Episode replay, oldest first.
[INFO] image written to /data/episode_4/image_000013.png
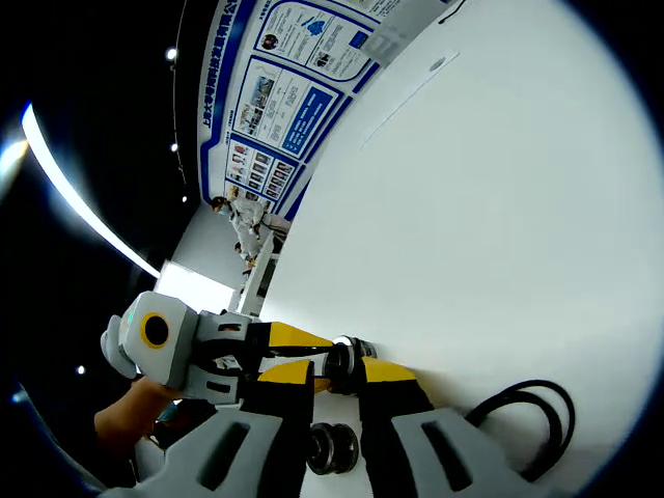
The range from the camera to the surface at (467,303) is 0.09 m.
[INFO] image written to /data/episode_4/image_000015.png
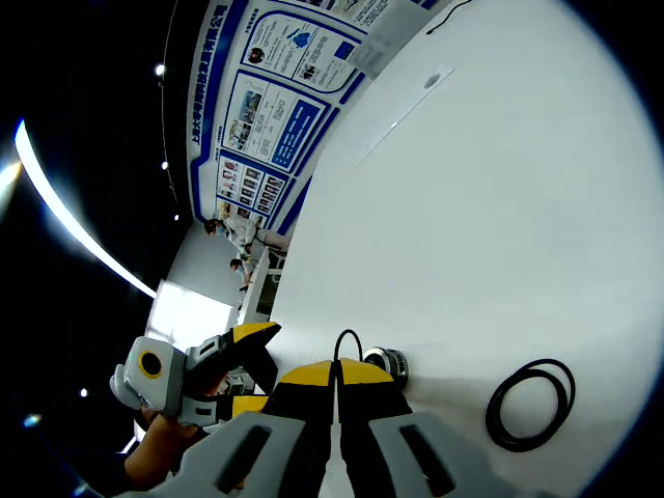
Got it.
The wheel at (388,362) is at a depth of 0.14 m.
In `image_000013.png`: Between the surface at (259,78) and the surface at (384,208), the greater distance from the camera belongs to the surface at (259,78).
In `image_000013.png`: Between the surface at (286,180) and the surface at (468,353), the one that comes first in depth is the surface at (468,353).
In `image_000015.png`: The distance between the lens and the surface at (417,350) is 0.14 m.
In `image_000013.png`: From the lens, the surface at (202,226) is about 3.94 m away.
